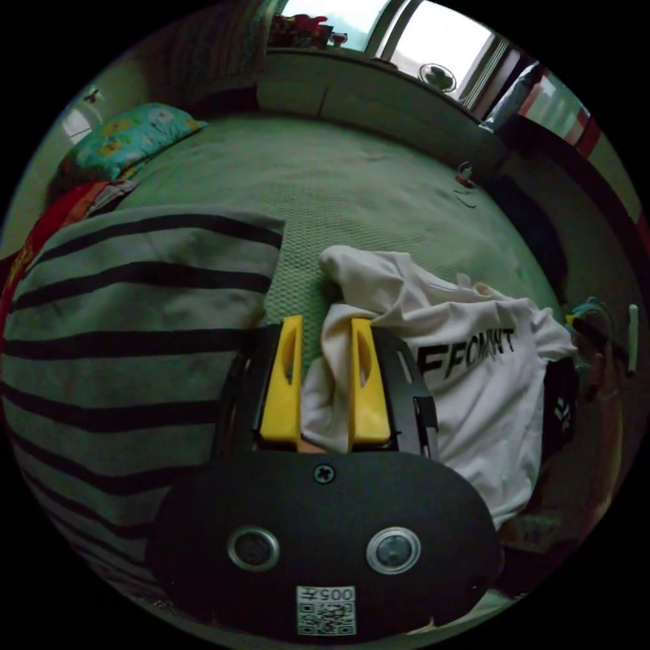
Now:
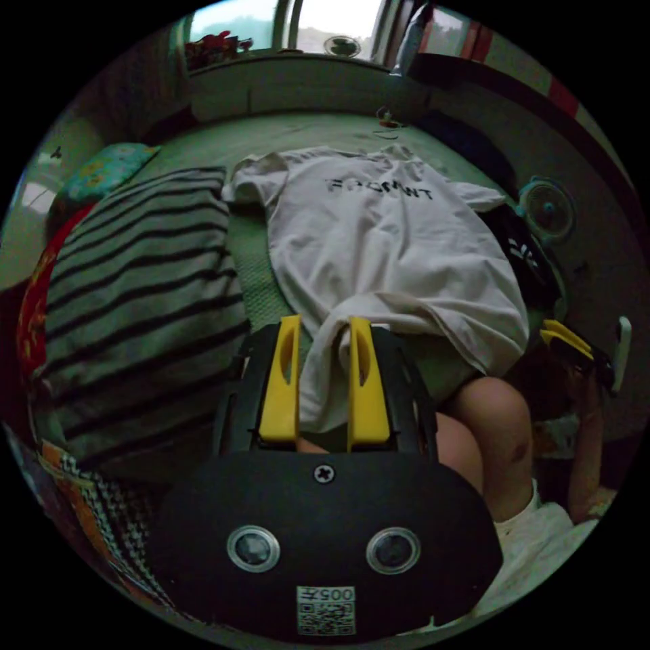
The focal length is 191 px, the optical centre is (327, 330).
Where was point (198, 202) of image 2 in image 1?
[203, 391]
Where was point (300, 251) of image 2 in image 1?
hidden
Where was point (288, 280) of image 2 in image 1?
hidden
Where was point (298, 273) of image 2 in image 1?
hidden
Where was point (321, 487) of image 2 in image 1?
on the gripper
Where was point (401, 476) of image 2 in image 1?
on the gripper
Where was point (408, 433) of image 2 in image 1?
on the gripper
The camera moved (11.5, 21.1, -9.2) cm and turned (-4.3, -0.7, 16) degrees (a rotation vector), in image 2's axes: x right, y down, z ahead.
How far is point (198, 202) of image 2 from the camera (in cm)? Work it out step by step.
Same point in image 1: (203, 391)
Lens distortion: too large to triangulate
Estimated depth ≈ 18.3 cm
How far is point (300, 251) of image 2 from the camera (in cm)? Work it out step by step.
Same point in image 1: hidden, so can't triangulate
Estimated depth ≈ 28.0 cm
